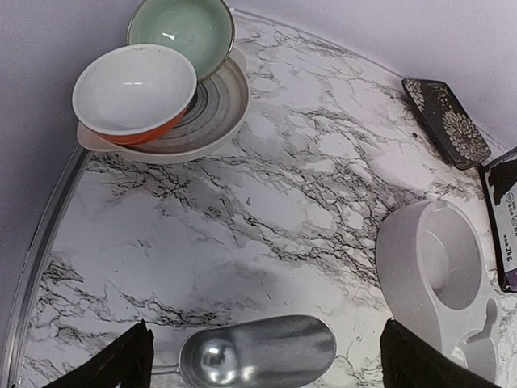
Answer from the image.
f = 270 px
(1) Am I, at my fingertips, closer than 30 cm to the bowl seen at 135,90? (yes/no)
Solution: yes
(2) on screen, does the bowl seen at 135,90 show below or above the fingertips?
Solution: above
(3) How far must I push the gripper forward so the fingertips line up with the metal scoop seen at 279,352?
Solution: 4.9 cm
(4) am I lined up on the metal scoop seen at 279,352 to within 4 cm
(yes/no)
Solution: no
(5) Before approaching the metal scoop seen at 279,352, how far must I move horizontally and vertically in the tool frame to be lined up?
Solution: right by 1.0 cm and down by 8.2 cm
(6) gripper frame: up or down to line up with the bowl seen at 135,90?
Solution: up
